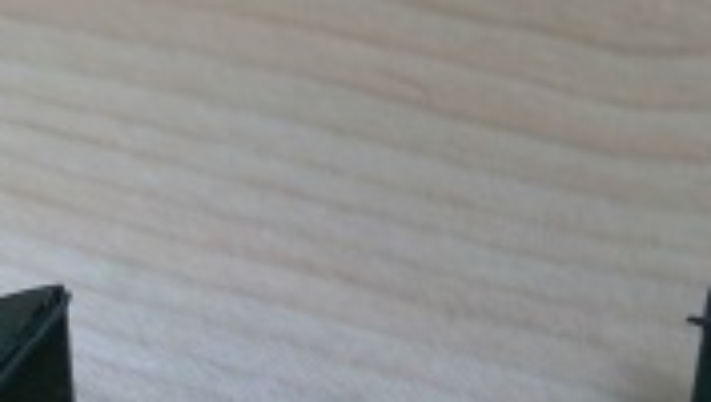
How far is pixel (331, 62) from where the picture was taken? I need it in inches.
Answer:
about 5.4 in
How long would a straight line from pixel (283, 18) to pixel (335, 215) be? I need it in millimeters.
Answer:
about 37 mm
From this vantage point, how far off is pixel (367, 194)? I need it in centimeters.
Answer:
about 12.6 cm
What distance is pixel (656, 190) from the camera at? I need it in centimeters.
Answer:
about 12.6 cm
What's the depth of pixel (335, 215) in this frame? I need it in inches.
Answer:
about 4.9 in
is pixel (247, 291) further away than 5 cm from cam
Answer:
yes
